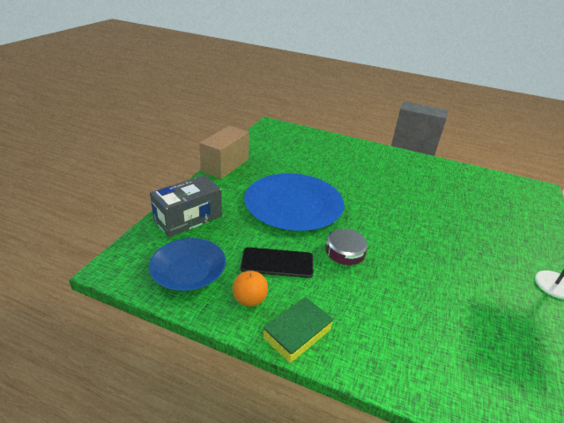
1. Please estimate how far the plate at (294, 202) lies from the box at (186, 204).
27.3 cm
2. Could you estimate how far pixel (263, 152) is from the camera?
119.9 cm
3. Which one is deeper in the image, the sponge at (297, 329) or the box at (186, 204)?
the box
4. From where the camera stands, is pixel (22, 371) or pixel (372, 159) closer?
pixel (372, 159)
5. Is the plate at (294, 202) out past 40 cm from the camera? Write 1 for yes and 0 for no.
1
6. What's the straight distance from pixel (22, 371) over to pixel (266, 155)?
123.0 cm
7. What's the camera's distance to pixel (266, 155)?
118.7 cm
8. Let me know whether pixel (297, 341) is farther from the camera than 82 cm. Write 1 for yes and 0 for no.
0
